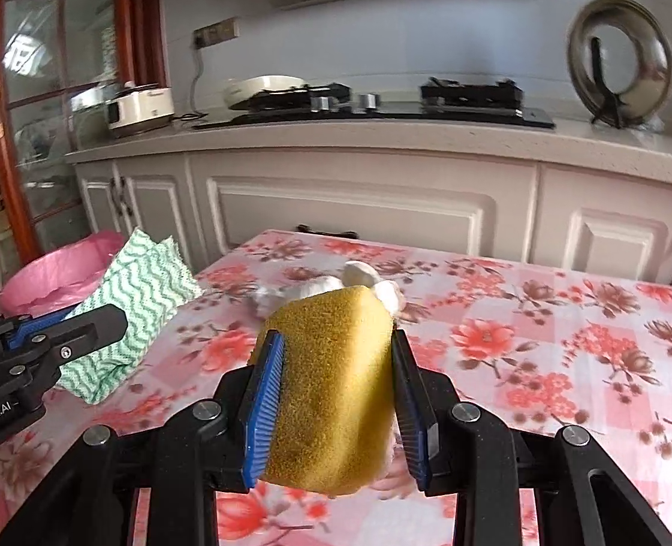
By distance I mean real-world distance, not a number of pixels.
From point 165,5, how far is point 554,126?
5.675 ft

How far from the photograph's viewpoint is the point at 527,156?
1.448ft

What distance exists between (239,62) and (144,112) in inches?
16.50

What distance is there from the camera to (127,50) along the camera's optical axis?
1281 millimetres

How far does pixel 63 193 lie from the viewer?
1260 mm

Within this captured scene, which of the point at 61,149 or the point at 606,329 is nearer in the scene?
the point at 606,329

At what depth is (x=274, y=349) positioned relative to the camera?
0.113m

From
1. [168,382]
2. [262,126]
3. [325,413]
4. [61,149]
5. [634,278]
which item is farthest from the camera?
[61,149]

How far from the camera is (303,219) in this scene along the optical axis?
715 millimetres

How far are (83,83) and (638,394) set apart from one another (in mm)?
1951

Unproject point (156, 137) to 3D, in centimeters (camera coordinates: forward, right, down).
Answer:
(79.0, -44.2, -32.8)

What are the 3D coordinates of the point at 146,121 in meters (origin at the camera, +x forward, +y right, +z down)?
(1.196, -0.728, -0.571)

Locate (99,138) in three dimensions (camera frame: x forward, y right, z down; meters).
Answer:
(1.361, -1.086, -0.601)

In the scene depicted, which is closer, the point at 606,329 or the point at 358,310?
the point at 358,310

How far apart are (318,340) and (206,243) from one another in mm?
856

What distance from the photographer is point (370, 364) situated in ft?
0.358

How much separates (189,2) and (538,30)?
1385 mm

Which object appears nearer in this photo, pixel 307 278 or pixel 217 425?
pixel 217 425

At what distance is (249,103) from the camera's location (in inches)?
34.31

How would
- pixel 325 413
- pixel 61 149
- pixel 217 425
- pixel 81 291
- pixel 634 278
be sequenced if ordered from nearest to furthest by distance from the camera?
pixel 217 425
pixel 325 413
pixel 81 291
pixel 634 278
pixel 61 149

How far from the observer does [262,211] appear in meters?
0.756

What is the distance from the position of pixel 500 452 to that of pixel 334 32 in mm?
1261

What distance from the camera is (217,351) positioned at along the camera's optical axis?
39.9 centimetres
